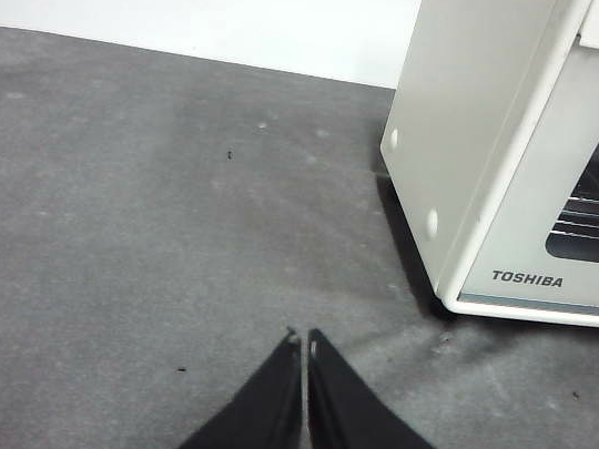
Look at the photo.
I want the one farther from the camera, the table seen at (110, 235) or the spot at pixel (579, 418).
the table seen at (110, 235)
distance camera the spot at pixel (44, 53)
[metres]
0.597 metres
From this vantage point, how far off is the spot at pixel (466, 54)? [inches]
11.3 inches
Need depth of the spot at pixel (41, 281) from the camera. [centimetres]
29.1 centimetres
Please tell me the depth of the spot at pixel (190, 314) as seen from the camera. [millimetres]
288 millimetres
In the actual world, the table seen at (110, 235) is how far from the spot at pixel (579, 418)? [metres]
0.299 metres
